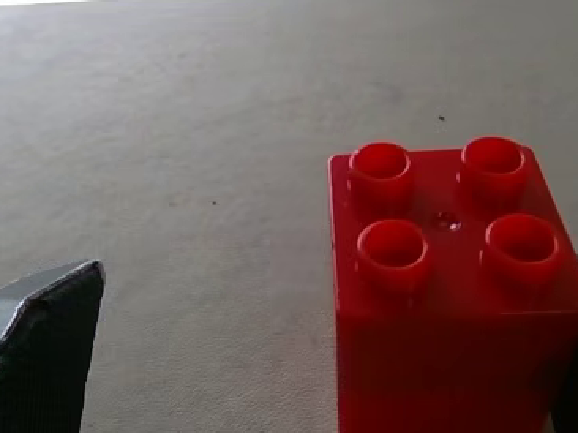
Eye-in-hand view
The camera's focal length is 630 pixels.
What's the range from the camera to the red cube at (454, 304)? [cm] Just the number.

7.5

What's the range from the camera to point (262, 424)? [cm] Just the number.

10.4

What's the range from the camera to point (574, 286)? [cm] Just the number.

7.7

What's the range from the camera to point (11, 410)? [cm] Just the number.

6.7

